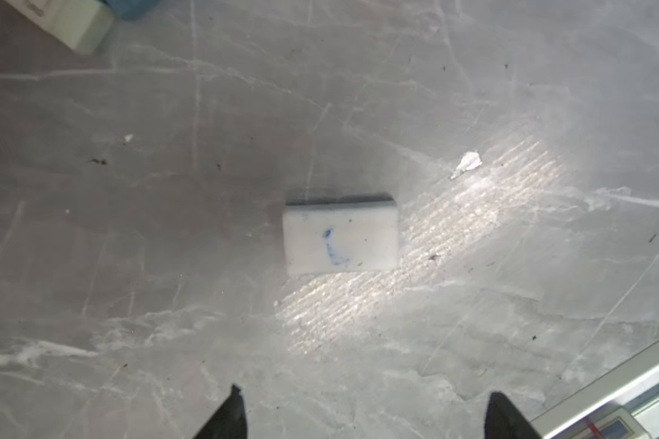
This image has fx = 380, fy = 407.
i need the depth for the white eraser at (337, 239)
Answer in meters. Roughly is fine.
0.14 meters

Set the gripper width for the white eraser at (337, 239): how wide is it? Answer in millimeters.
25 millimeters

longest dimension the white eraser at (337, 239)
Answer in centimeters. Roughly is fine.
4 centimeters

